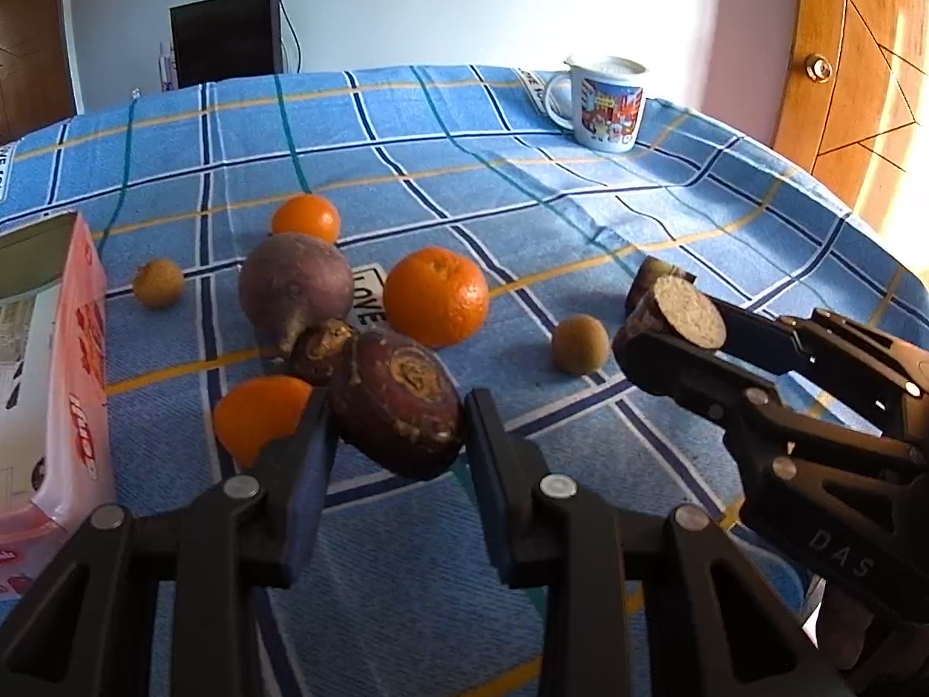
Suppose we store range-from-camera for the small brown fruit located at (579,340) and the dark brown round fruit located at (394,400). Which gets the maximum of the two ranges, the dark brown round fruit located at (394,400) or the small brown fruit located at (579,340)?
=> The small brown fruit
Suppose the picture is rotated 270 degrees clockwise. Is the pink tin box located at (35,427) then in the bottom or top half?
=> Bottom
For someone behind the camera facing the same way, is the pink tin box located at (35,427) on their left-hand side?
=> Yes
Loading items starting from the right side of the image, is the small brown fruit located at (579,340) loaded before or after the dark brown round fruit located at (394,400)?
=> Before
